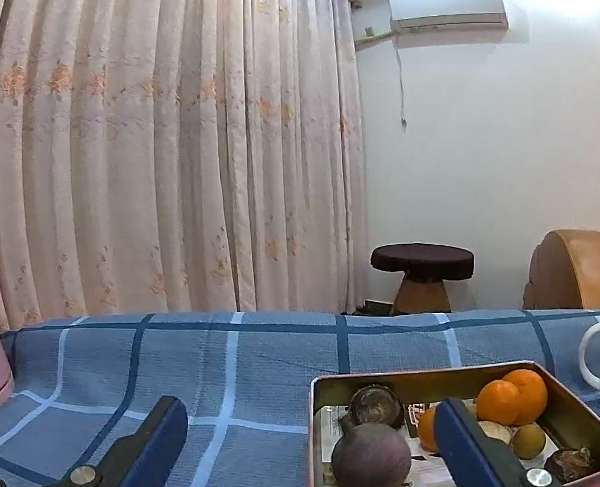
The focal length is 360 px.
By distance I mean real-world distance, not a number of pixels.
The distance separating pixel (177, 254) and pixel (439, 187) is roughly 1.8m.
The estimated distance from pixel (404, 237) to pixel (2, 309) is 2.4m.
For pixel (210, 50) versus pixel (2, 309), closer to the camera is pixel (2, 309).
